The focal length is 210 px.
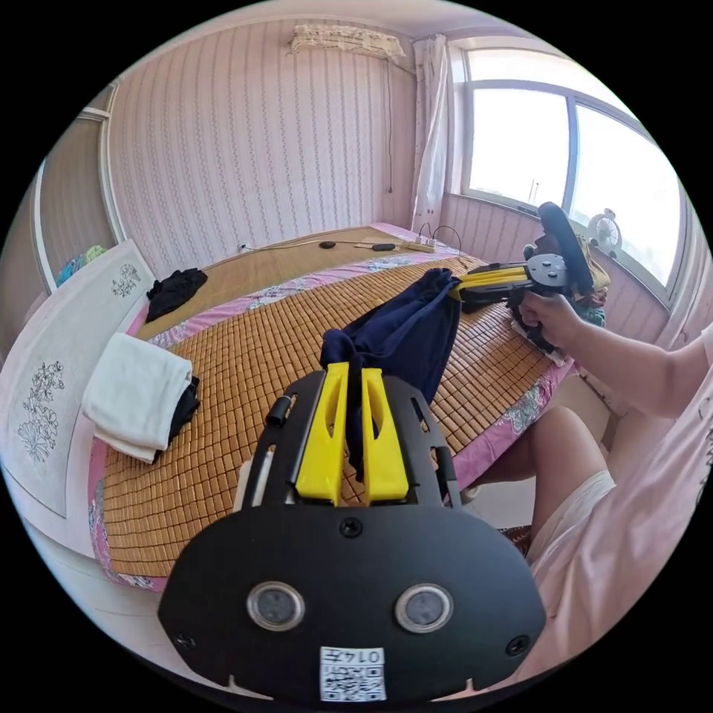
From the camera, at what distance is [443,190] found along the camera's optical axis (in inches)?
72.23

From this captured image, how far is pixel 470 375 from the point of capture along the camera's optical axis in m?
0.628

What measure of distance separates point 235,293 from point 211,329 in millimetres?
352

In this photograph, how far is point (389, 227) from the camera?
196.7 centimetres

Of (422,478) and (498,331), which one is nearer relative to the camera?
(422,478)

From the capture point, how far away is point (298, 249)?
1.563 metres

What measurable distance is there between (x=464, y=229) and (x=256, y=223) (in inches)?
86.72

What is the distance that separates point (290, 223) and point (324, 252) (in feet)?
2.573

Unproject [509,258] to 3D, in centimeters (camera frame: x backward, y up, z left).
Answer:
(-157.1, 103.3, -147.7)

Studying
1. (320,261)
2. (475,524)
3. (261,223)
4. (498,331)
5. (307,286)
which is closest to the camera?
(475,524)

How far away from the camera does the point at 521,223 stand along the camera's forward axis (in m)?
1.318

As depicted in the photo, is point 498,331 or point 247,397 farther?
point 498,331

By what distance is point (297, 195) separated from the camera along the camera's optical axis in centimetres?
160.1

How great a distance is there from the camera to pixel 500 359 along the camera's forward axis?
2.197ft

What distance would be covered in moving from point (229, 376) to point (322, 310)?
0.480 metres

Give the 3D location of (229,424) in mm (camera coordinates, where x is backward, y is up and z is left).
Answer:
(-537, -177, 382)

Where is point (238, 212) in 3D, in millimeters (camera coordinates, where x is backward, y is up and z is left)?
(-1444, 1418, 1115)

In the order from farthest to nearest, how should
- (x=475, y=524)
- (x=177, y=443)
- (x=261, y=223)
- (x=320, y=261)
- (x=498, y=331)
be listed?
(x=261, y=223) > (x=320, y=261) > (x=498, y=331) > (x=177, y=443) > (x=475, y=524)

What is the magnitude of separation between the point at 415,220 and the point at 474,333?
82.87 inches

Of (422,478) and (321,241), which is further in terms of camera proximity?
(321,241)

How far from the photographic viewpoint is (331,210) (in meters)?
1.862

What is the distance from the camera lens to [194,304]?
3.561 ft

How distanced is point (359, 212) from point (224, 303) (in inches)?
73.01
